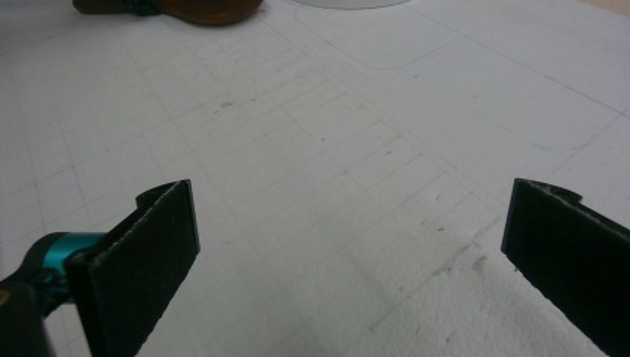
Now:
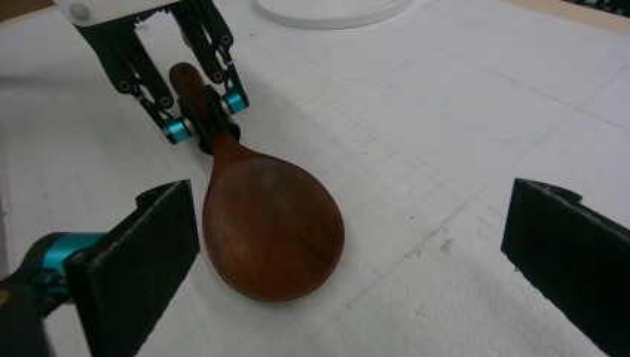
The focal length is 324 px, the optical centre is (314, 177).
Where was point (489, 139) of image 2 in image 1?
[525, 143]
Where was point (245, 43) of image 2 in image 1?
[256, 20]
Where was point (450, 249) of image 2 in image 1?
[484, 267]
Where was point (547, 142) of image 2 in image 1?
[589, 150]
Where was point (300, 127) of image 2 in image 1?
[317, 119]
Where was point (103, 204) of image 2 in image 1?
[99, 196]
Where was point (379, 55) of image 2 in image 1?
[403, 41]
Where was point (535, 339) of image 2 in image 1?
out of view
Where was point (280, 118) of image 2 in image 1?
[294, 107]
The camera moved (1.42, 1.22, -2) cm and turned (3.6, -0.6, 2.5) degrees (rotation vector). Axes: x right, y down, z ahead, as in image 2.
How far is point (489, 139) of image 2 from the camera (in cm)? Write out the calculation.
Match in image 1: (525, 143)
Lens distortion: small
Without the rotation = (525, 143) rotated by (-3.6, 0.6, -2.5) degrees = (527, 154)
Shift in x = 527 - 489 = 38 px
Pixels from centre = 527 - 314 = 213 px
Depth = (focal length * move right - pixels from centre * move ahead) / shift = (324 * 1.42 - 213 * (-2)) / 38 = (460.08 - (-426)) / 38 = 886.08 / 38 = 23.3 cm
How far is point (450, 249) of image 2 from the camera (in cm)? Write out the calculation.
Match in image 1: (484, 267)
Lens distortion: small
Without the rotation = (484, 267) rotated by (-3.6, 0.6, -2.5) degrees = (496, 282)
Shift in x = 496 - 450 = 46 px
Pixels from centre = 496 - 314 = 182 px
Depth = (focal length * move right - pixels from centre * move ahead) / shift = (324 * 1.42 - 182 * (-2)) / 46 = (460.08 - (-364)) / 46 = 824.08 / 46 = 17.9 cm
